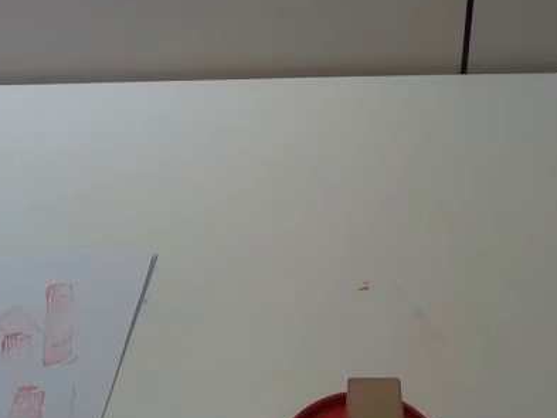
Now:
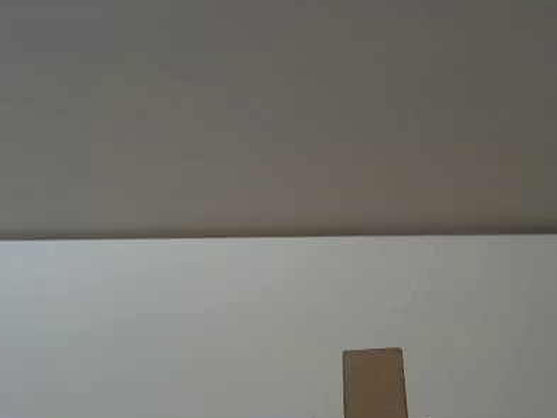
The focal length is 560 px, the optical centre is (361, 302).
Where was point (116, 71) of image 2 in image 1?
out of view
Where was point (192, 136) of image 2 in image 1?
out of view
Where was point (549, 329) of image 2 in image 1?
[407, 155]
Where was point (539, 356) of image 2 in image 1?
[393, 179]
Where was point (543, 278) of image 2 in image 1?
[410, 110]
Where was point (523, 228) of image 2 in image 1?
[398, 68]
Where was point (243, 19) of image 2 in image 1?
out of view
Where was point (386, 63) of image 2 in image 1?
out of view
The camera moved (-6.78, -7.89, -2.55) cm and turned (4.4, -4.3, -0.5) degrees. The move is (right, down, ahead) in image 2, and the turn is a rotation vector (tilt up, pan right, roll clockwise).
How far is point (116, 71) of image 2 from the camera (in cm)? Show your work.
In image 1: out of view, so can't triangulate
Depth ≈ 37.6 cm
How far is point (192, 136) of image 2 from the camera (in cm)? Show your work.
In image 1: out of view, so can't triangulate
Depth ≈ 40.5 cm
